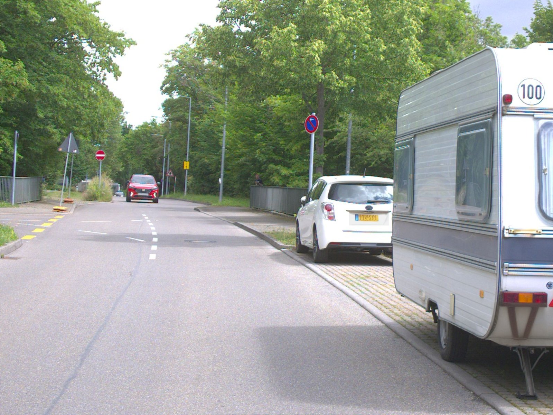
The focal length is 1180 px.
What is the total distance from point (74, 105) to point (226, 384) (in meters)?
43.9

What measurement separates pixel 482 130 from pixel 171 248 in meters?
18.0

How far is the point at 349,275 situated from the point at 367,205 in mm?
2453

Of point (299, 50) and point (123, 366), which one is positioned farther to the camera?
point (299, 50)

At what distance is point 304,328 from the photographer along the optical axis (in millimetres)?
12685

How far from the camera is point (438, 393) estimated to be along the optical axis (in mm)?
8843

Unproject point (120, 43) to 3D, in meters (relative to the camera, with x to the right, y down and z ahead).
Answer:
(-7.00, -7.29, 52.89)

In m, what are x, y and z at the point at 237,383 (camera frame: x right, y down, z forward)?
(-0.30, 1.35, 9.21)

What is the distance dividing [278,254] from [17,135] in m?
25.2

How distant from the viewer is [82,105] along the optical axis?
50377 millimetres

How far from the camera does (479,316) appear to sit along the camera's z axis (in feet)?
27.7

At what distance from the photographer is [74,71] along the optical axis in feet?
170

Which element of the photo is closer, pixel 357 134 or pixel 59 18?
pixel 357 134

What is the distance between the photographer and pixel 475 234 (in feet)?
28.8

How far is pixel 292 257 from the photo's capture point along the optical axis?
77.1 feet

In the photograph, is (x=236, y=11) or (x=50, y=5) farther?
(x=50, y=5)

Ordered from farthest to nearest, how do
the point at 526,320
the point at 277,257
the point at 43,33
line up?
1. the point at 43,33
2. the point at 277,257
3. the point at 526,320

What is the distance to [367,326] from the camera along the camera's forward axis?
42.0 ft

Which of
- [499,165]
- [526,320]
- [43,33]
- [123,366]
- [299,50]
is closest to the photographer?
[526,320]

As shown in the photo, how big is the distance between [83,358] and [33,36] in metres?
39.5

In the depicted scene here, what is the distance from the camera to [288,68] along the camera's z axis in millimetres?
26964

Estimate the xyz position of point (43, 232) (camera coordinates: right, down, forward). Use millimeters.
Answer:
(-5992, 647, 30477)

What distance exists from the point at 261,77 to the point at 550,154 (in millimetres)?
21782
